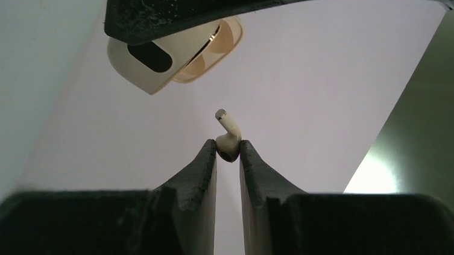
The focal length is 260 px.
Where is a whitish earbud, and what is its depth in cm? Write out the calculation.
Location: (227, 140)
Edge pixels: (228, 114), (229, 161)
Span in the image = √((229 − 228)² + (161 − 114)²) = 47 px
True span ≈ 2.6 cm
Distance from the camera = focal length × true span ÷ span in the image = 260 × 2.6 ÷ 47 = 14.4 cm
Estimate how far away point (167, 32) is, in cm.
9.3
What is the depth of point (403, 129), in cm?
152.8
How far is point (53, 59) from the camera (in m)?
0.507
